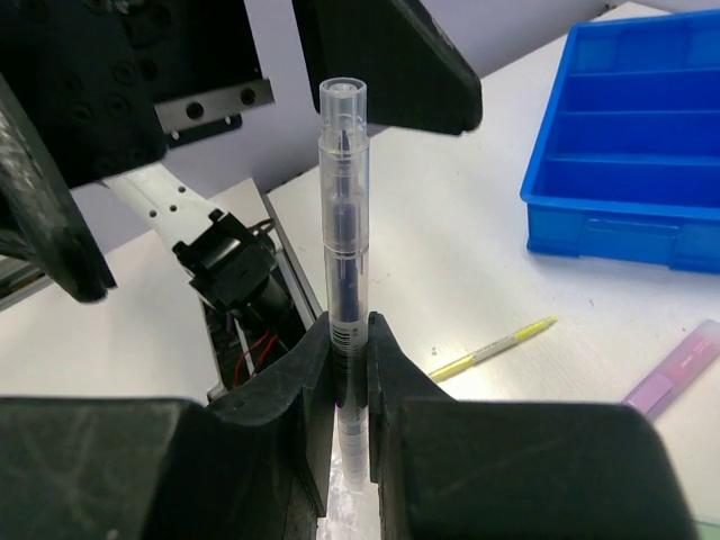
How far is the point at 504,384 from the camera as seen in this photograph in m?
0.401

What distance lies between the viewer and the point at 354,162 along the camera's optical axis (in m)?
0.080

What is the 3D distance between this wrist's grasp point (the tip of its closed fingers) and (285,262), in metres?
0.449

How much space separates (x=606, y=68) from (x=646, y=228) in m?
0.328

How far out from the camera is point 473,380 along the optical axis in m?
0.412

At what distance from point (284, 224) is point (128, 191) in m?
0.249

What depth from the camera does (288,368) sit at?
0.095 meters

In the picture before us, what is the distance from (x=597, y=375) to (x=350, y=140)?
15.11 inches

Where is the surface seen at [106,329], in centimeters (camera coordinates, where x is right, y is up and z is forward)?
(-36.4, -8.6, 60.5)

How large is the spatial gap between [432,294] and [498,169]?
0.211 metres

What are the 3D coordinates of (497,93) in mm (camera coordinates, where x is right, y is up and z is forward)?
(201, 272, 691)

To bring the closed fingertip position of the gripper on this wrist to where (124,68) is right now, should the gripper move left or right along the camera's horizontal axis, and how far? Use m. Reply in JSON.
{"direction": "left", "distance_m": 0.064}

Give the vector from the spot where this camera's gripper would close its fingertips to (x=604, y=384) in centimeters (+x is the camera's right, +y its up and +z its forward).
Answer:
(20.8, -8.2, 22.7)

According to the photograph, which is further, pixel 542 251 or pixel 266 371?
pixel 542 251

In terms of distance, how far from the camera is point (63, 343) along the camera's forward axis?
0.613 m

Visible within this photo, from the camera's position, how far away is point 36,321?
0.663 m

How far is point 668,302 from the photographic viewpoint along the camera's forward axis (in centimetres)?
40.5

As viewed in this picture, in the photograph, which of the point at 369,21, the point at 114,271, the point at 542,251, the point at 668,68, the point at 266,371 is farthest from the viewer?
the point at 114,271

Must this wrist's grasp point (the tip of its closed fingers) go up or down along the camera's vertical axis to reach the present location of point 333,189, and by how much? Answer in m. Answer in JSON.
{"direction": "up", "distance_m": 0.034}

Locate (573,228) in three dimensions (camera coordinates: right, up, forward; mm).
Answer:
(200, 37, 432)

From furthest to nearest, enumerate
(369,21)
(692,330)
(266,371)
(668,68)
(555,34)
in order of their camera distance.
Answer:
(555,34) → (668,68) → (692,330) → (369,21) → (266,371)

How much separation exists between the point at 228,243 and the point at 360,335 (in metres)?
0.335

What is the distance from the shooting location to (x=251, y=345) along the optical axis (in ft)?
1.652

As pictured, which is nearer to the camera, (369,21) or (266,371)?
(266,371)

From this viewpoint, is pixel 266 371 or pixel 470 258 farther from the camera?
pixel 470 258

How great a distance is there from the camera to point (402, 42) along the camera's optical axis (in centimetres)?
11.2
